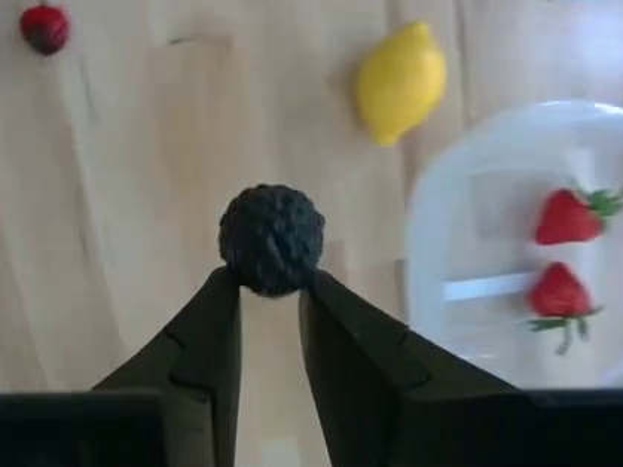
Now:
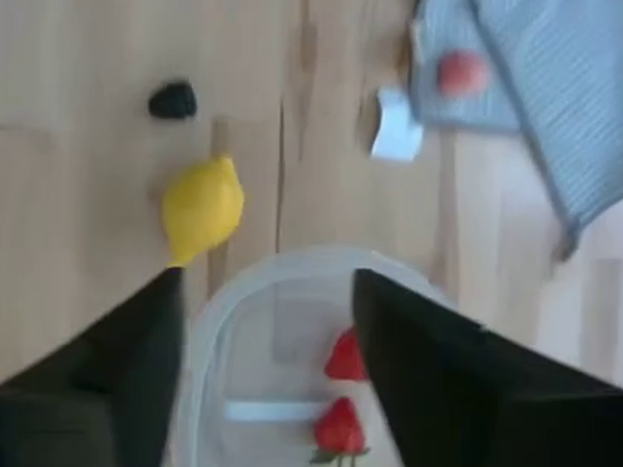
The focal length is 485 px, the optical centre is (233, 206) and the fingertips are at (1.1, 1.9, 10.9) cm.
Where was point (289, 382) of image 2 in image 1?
[496, 256]
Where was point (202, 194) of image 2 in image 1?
[401, 68]
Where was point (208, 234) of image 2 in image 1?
[411, 111]
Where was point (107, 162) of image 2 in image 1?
[286, 57]
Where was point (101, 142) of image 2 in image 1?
[277, 37]
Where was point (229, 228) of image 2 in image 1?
[434, 100]
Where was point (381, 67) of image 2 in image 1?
out of view
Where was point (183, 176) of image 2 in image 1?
[374, 54]
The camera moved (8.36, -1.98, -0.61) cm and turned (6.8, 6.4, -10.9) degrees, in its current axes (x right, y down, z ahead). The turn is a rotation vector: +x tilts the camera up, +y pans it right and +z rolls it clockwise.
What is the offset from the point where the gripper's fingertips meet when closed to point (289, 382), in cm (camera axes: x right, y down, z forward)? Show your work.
Same point in image 1: (496, 256)
Lens distortion: small
Corrected for the turn = (496, 256) rotated by (-6.8, -6.4, 10.9) degrees = (416, 354)
Parallax in x = 416 - 289 = 127 px
Pixels from centre = 416 - 233 = 183 px
Depth = (focal length * move right - pixels from centre * move ahead) / parallax = (485 * 8.36 - 183 * (-0.61)) / 127 = (4054.6 - (-111.63)) / 127 = 4166.23 / 127 = 32.8 cm
Right of the camera = (x - centre x) * depth / focal length = (289 - 233) * 32.8 / 485 = 3.8 cm
Down from the camera = (y - centre y) * depth / focal length = (382 - 206) * 32.8 / 485 = 11.9 cm
Offset = (right, down, depth) - fingertips = (3.8, 11.9, 32.8) - (1.1, 1.9, 10.9) = (2.7, 10.0, 21.9) cm
Would closing now pinch that exact spot? no
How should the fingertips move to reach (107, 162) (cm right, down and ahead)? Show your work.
Same point in image 1: (286, 57)
Lens distortion: small
Corrected for the turn = (286, 57) rotated by (-6.8, -6.4, 10.9) degrees = (252, 126)
Parallax in x = 252 - 107 = 145 px
Pixels from centre = 252 - 233 = 19 px
Depth = (focal length * move right - pixels from centre * move ahead) / parallax = (485 * 8.36 - 19 * (-0.61)) / 145 = (4054.6 - (-11.59)) / 145 = 4066.19 / 145 = 28.0 cm
Right of the camera = (x - centre x) * depth / focal length = (107 - 233) * 28.0 / 485 = -7.3 cm
Down from the camera = (y - centre y) * depth / focal length = (162 - 206) * 28.0 / 485 = -2.5 cm
Offset = (right, down, depth) - fingertips = (-7.3, -2.5, 28.0) - (1.1, 1.9, 10.9) = (-8.4, -4.4, 17.1) cm
Would closing now pinch that exact spot? no
